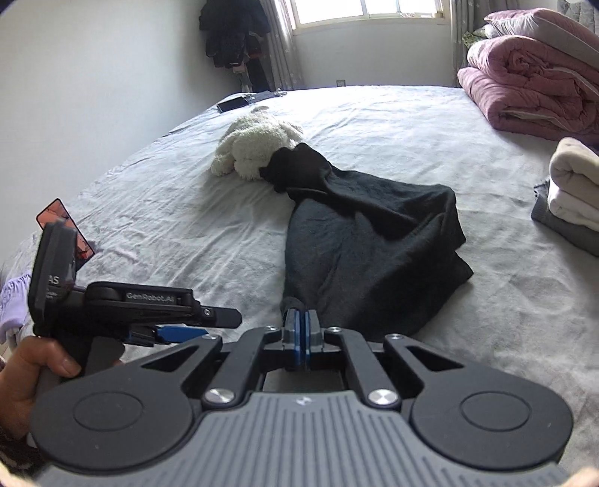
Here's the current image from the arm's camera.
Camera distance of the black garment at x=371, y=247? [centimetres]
Roughly 33.3 cm

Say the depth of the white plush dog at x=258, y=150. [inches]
Roughly 21.1 in

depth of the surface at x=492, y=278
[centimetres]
Roughly 27.3 cm

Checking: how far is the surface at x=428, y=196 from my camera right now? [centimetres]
Roughly 34.1 cm

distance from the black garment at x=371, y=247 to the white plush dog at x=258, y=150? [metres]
Roughly 0.333 m

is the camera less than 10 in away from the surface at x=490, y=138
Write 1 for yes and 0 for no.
0

